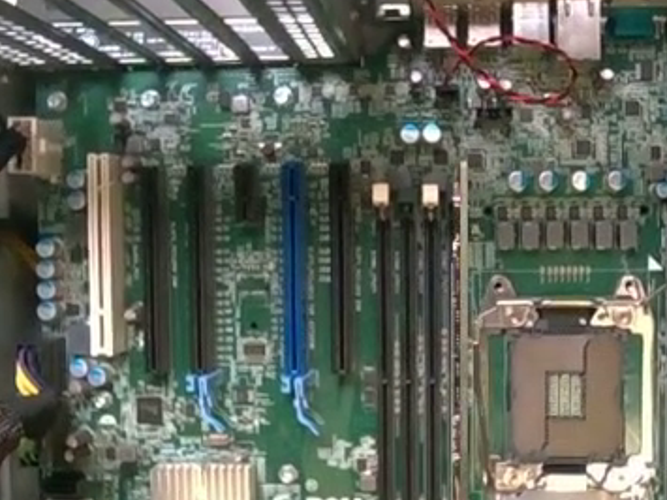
what depth is the CPU socket at (568, 393) at
Answer in a sentence.
The CPU socket at (568, 393) appears at a camera distance of 31.1 centimeters.

does the camera sit more than 76 centimeters from the point at (641, 177)
Return a boolean.
False

Find the real distance, not the image one, between the point at (431, 170) and the CPU socket at (568, 393). Answer in a sentence.
In the real scene, the point at (431, 170) and the CPU socket at (568, 393) are separated by 11.4 centimeters, point to point.

Work out how far the point at (372, 329) is from the camera's viewpoint. Answer in a sentence.
Measured from the camera, the point at (372, 329) is 32.4 centimeters away.

